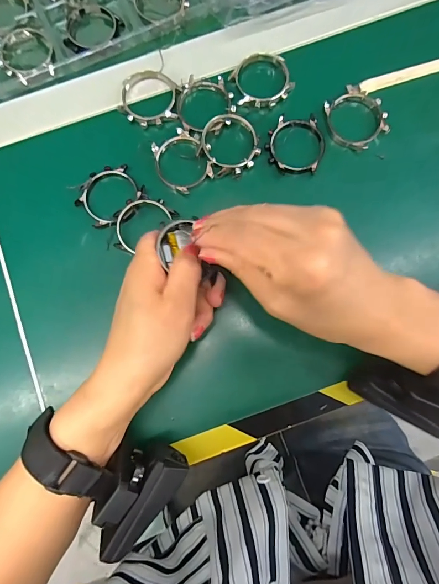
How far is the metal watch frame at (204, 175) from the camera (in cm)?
28.3
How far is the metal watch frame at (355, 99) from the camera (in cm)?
28.7
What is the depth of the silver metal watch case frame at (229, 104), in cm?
29.0
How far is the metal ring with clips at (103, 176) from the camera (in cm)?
28.1
